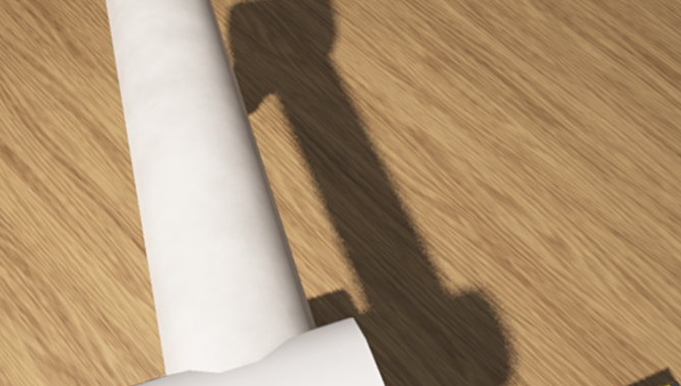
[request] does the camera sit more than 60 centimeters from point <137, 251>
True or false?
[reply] True.
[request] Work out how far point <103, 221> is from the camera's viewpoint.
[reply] Measured from the camera, point <103, 221> is 95.7 centimeters away.
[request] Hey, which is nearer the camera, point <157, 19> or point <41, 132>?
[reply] Between point <157, 19> and point <41, 132>, the one closer to the camera is point <157, 19>.
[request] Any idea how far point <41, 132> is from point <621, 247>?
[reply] The distance from point <41, 132> to point <621, 247> is 97.6 centimeters.
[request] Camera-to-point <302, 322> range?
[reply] The distance from the camera to point <302, 322> is 32.4 centimeters.
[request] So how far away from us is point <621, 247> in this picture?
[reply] Point <621, 247> is at a depth of 97.6 centimeters.
